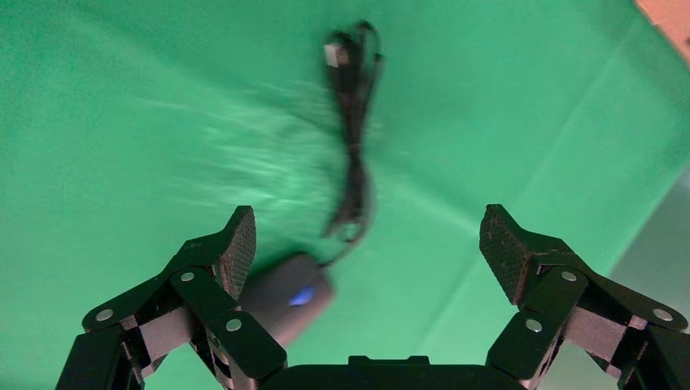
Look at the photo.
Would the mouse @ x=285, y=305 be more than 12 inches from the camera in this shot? nope
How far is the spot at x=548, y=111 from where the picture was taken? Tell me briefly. Somewhere near 11.1 inches.
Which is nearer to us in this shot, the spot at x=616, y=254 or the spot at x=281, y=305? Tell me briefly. The spot at x=281, y=305 is closer to the camera.
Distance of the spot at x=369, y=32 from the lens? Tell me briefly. About 9.0 inches.
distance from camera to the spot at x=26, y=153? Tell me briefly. About 7.9 inches.
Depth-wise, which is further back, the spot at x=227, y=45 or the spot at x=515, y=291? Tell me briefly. That would be the spot at x=227, y=45.
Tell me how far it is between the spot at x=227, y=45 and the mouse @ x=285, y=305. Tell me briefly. ~6.8 inches
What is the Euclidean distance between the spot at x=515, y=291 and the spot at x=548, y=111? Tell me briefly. I get 8.5 inches.
